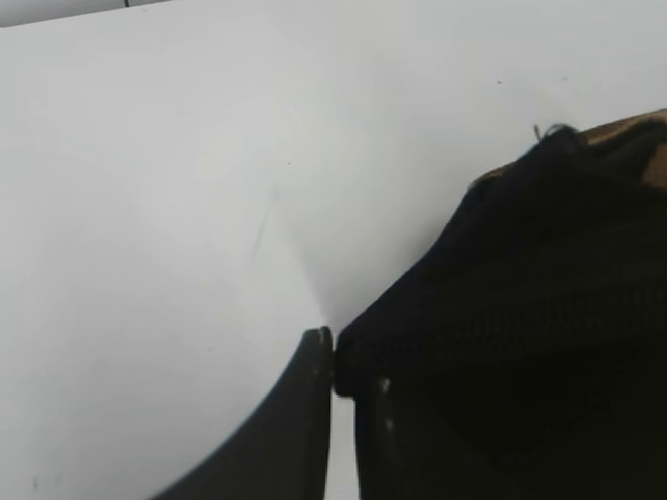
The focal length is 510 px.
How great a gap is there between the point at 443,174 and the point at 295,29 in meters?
0.155

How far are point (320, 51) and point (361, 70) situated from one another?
0.106ft

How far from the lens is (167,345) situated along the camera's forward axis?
24.5 cm

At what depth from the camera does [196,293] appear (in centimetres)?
26.0

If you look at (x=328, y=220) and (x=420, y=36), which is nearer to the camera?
(x=328, y=220)

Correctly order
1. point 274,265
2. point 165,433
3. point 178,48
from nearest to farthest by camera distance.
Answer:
point 165,433
point 274,265
point 178,48

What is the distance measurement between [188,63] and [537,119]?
238 millimetres

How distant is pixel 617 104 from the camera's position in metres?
0.368

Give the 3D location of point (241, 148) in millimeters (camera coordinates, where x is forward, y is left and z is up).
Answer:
(310, 56, 51)

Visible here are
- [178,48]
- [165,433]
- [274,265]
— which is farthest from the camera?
[178,48]

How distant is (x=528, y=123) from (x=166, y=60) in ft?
0.806

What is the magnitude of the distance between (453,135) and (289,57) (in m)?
0.125

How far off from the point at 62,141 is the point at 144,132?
0.045 metres

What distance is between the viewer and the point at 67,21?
1.147ft

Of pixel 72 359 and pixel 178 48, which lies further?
pixel 178 48

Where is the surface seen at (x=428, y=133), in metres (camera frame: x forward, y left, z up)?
(0.334, -0.062, 0.065)

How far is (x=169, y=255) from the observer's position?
0.269m

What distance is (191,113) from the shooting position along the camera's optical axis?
1.051 feet

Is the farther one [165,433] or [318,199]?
[318,199]

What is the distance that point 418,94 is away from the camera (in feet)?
1.154

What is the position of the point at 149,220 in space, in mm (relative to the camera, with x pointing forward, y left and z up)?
(279, 100, 7)

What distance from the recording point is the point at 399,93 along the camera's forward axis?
1.148 feet

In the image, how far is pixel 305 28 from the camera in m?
0.372
